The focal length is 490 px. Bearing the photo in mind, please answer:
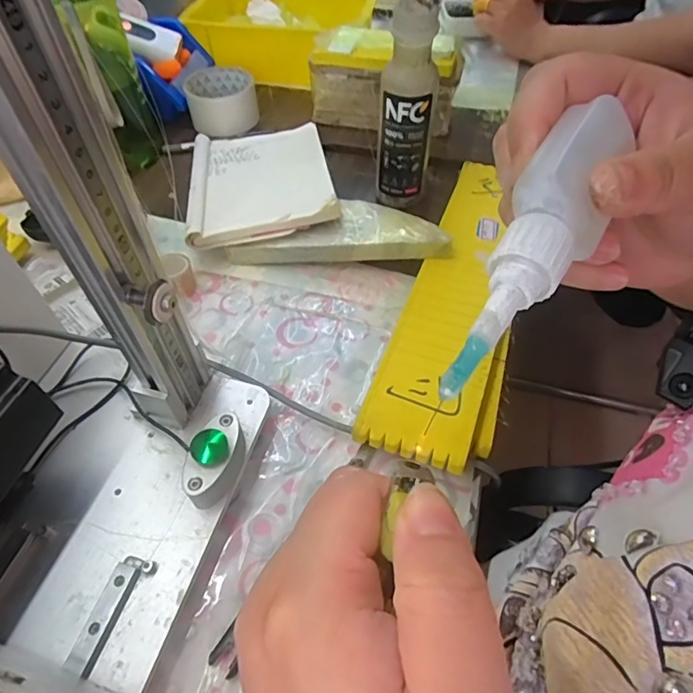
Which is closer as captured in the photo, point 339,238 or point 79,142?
point 79,142

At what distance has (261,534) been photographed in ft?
1.064

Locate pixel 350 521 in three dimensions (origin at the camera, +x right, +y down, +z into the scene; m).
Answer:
(0.001, 0.045, 0.128)

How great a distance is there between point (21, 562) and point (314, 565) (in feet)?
0.869

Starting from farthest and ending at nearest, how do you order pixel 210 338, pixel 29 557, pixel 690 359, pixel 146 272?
pixel 210 338 → pixel 29 557 → pixel 146 272 → pixel 690 359

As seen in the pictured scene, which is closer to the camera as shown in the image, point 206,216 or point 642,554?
point 642,554

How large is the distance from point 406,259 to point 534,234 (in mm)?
304

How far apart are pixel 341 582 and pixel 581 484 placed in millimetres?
356

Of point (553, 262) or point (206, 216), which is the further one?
point (206, 216)

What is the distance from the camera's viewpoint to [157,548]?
0.300 meters

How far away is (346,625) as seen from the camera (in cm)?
11.1

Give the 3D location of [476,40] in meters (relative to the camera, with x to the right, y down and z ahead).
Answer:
(0.183, -0.430, 0.694)

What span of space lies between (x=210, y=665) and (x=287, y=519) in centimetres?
9.1

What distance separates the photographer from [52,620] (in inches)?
10.94

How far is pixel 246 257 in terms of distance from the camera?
467mm

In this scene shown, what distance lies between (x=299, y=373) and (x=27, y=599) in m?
0.223

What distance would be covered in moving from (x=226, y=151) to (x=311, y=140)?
0.098m

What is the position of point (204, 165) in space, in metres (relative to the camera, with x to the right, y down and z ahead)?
(-0.154, -0.196, 0.535)

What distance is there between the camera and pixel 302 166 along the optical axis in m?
0.506

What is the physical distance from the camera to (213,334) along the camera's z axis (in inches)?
16.59

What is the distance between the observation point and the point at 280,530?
32.7 centimetres

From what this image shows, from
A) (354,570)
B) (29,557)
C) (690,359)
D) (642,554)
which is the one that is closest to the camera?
(354,570)

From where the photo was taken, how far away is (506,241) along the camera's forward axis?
0.143 meters
